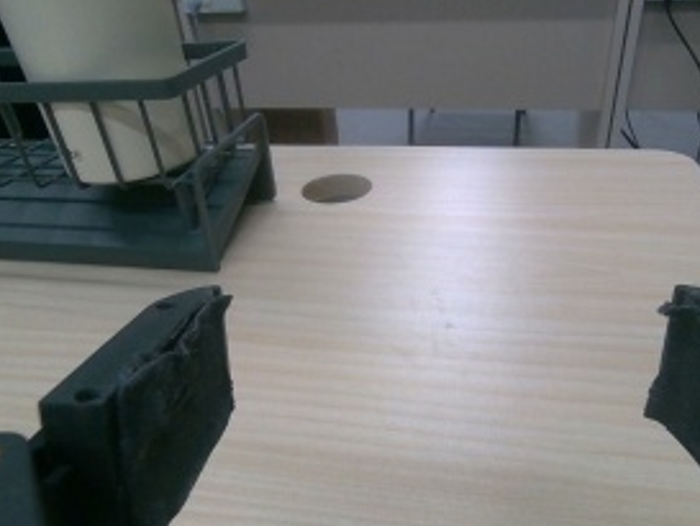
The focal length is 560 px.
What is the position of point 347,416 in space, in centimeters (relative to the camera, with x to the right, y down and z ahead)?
(-0.1, 6.0, 21.7)

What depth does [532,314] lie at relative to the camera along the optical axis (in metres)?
0.26

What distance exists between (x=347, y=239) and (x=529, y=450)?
0.575 feet

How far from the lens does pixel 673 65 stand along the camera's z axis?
1.34 meters

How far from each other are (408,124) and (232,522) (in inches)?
89.52

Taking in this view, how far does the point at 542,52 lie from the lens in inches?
56.75

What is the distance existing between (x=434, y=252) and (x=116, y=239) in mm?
181

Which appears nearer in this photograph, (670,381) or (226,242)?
(670,381)

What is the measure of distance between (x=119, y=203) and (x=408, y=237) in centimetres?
17.6

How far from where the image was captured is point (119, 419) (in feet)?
0.22

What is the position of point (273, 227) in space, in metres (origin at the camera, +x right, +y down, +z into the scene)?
(-0.048, -0.022, 0.358)

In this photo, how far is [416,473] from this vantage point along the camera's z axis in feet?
0.63

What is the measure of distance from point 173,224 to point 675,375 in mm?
289

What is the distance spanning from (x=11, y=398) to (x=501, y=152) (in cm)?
35.5

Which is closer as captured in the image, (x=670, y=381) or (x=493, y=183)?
(x=670, y=381)

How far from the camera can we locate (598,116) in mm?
1490

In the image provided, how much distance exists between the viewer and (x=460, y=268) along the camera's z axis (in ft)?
0.98

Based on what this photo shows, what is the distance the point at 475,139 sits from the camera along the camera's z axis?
88.19 inches

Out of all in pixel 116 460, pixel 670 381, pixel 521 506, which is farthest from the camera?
pixel 521 506

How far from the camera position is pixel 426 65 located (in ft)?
5.06

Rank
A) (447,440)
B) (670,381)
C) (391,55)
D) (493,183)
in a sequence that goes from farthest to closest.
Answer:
1. (391,55)
2. (493,183)
3. (447,440)
4. (670,381)

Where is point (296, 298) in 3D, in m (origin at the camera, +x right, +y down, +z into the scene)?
(-0.027, 0.019, 0.288)

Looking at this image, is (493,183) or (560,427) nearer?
(560,427)
